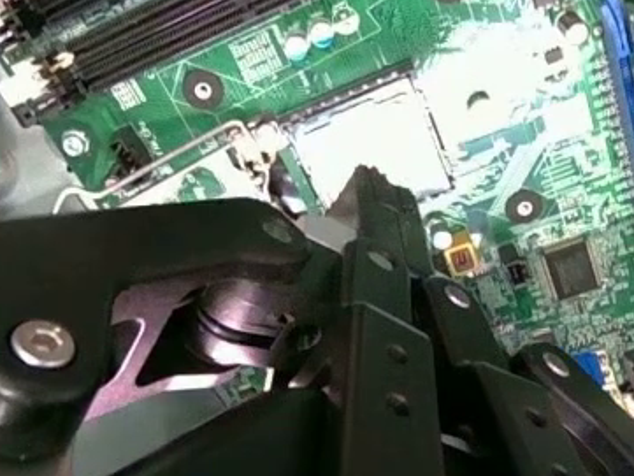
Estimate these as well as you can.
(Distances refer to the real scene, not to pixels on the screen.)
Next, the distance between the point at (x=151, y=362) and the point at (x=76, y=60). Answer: The distance of the point at (x=151, y=362) from the point at (x=76, y=60) is about 11.9 cm.
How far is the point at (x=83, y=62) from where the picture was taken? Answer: Measured from the camera, the point at (x=83, y=62) is 19.4 cm away.
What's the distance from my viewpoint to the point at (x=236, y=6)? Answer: Judging by eye, the point at (x=236, y=6) is 18.6 cm from the camera.
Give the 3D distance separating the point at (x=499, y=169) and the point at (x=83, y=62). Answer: Measured point to point, the point at (x=499, y=169) and the point at (x=83, y=62) are 12.6 cm apart.
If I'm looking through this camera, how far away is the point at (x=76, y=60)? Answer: Relative to the camera, the point at (x=76, y=60) sits at a depth of 19.3 cm.
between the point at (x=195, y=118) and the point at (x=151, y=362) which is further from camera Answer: Comparing the point at (x=151, y=362) and the point at (x=195, y=118), the more distant object is the point at (x=195, y=118).
